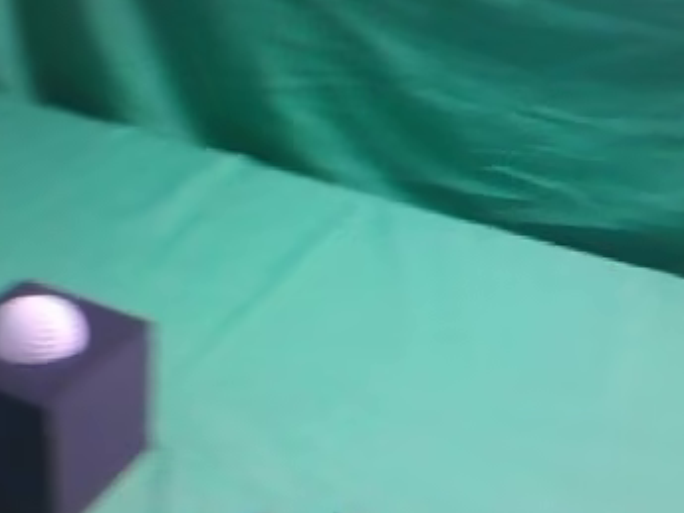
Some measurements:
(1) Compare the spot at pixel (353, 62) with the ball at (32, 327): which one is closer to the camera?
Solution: The ball at (32, 327).
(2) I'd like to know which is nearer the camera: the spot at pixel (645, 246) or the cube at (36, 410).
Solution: The cube at (36, 410).
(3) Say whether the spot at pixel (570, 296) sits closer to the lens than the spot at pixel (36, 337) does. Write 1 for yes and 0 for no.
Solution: 0
